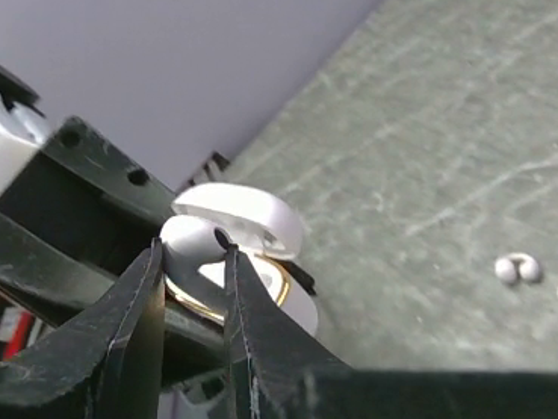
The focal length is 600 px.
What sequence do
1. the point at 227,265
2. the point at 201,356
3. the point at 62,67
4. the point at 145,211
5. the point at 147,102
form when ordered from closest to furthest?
the point at 227,265 → the point at 201,356 → the point at 145,211 → the point at 62,67 → the point at 147,102

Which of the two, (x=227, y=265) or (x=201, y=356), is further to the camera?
(x=201, y=356)

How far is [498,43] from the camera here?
22.26 inches

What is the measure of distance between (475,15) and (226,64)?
302mm

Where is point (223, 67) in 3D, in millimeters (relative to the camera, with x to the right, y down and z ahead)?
(-73, -183, 757)

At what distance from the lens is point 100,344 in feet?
0.277

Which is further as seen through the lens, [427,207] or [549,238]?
[427,207]

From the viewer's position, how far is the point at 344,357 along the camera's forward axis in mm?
493

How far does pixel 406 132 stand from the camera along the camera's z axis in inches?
23.11

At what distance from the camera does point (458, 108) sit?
0.557m

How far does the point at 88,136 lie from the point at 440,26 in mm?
499

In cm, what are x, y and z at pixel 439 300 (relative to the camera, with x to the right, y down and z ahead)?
(11.9, 6.8, 46.3)

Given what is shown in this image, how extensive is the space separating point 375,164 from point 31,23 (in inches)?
16.59

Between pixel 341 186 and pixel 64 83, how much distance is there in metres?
0.362

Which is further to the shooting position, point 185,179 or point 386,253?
point 185,179

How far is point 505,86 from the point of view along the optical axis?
531mm

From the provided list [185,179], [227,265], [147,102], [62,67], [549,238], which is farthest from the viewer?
[185,179]

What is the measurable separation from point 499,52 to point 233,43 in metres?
0.325

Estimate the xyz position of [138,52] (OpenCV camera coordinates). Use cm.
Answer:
(-17.3, -19.4, 71.2)

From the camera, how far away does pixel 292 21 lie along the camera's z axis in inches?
29.75

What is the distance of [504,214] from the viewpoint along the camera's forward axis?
46.4 cm

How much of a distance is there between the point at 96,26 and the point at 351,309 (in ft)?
1.450

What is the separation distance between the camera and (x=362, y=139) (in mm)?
625
